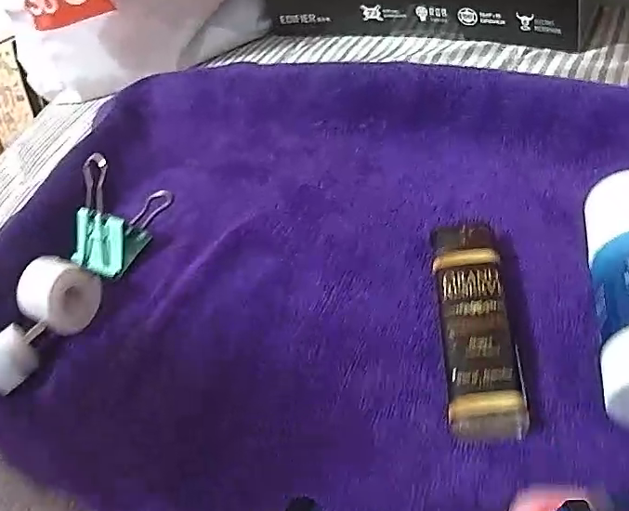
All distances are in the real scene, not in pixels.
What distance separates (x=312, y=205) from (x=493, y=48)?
0.521 ft

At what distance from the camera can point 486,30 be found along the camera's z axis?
313mm

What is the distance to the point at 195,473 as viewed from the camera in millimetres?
177

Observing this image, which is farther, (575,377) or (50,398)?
(50,398)

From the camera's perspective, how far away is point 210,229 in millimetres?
259

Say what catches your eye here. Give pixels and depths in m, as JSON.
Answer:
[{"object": "purple towel", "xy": [335, 182], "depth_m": 0.253}]

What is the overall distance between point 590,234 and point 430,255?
0.200 ft

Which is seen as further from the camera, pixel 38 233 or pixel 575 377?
pixel 38 233

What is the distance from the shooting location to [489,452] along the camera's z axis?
15.0 cm

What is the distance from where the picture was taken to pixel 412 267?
0.21 m

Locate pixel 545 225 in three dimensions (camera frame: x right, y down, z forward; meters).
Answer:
(0.085, -0.013, 0.201)

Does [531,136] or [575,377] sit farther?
[531,136]

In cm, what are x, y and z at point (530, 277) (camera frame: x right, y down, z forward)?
(7.4, 0.6, 18.7)

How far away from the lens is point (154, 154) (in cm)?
31.2

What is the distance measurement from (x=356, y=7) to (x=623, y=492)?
31.9 centimetres

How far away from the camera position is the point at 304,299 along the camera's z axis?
0.21m

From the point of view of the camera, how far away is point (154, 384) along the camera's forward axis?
0.683 ft

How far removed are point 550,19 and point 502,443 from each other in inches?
9.64
